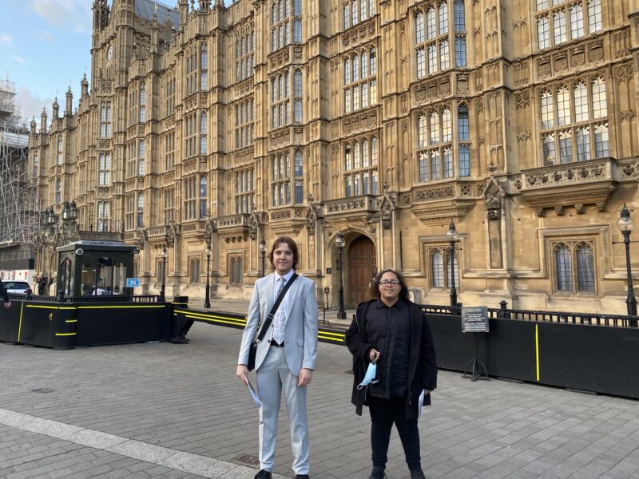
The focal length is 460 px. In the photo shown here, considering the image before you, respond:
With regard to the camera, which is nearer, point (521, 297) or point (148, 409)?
point (148, 409)

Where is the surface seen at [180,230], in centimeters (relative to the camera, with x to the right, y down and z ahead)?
(-1100, -73, 3681)

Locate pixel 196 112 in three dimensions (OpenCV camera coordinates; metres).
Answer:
(-9.40, -9.77, 35.56)

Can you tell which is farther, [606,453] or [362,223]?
[362,223]

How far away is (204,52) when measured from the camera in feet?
117

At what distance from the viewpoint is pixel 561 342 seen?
8.32 m

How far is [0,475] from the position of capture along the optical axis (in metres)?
4.52

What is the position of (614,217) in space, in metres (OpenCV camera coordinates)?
(10.48, -0.78, 16.47)

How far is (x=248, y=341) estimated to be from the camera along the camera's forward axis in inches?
174

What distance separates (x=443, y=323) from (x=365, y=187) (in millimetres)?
15445

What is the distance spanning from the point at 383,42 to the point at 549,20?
26.1ft

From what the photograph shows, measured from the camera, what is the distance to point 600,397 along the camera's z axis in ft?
25.8

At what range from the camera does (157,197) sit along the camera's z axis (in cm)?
4178

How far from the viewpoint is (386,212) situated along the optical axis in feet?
74.3

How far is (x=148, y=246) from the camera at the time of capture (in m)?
41.0

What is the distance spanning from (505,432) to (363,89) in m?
21.8

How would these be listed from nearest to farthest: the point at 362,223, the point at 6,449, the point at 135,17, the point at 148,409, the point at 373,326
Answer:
the point at 373,326 < the point at 6,449 < the point at 148,409 < the point at 362,223 < the point at 135,17

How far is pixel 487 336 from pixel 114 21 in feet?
175

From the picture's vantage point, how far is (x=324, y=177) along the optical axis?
86.2 feet

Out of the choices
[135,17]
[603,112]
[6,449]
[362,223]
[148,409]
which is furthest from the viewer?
[135,17]

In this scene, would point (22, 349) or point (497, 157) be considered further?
point (497, 157)

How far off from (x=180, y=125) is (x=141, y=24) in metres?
19.5

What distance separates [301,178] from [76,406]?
2145 cm
